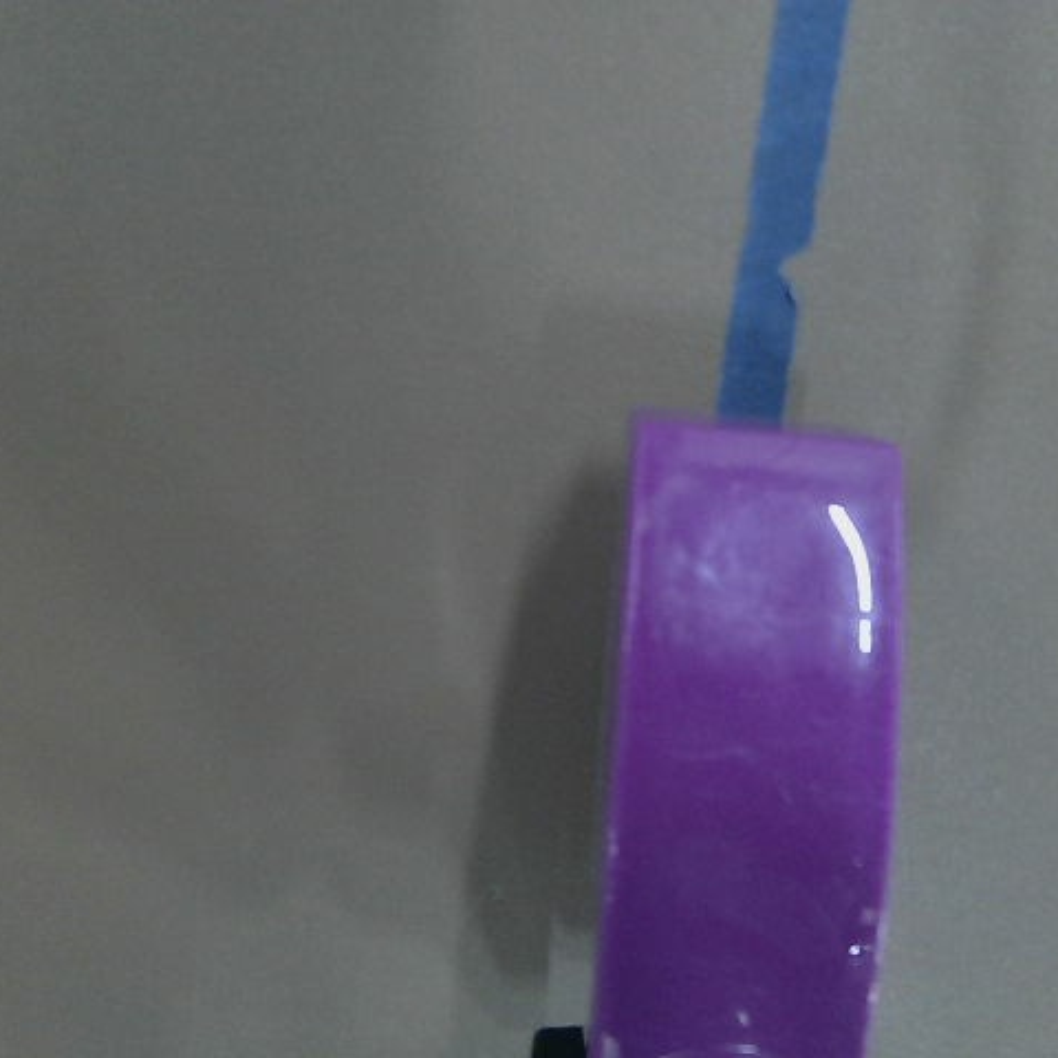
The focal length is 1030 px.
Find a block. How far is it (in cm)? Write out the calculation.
Pixel: (757, 752)
Endpoints: (614, 737), (896, 757)
Size in the image = √((896 − 614)² + (757 − 737)²) = 283 px
Physical size ≈ 3.2 cm
Distance = focal length × physical size / size in the image = 1030 × 3.2 / 283 = 11.6 cm
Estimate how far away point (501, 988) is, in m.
0.16
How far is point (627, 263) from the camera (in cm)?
14.4
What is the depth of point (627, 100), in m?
0.14
